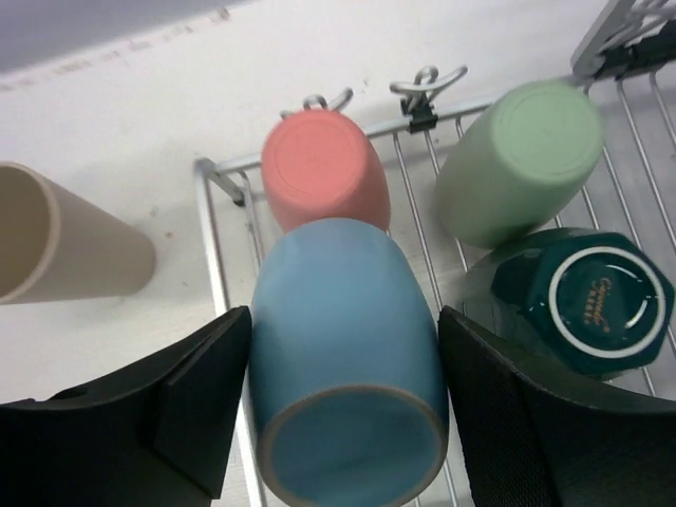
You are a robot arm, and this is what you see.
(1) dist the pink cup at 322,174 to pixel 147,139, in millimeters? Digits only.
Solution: 264
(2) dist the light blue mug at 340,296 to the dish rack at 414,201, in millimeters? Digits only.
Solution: 232
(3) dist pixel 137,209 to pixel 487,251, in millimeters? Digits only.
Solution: 307
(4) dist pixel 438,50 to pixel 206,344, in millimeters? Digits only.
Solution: 356
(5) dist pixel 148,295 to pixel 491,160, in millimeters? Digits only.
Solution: 301
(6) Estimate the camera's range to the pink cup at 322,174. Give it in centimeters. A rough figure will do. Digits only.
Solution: 20
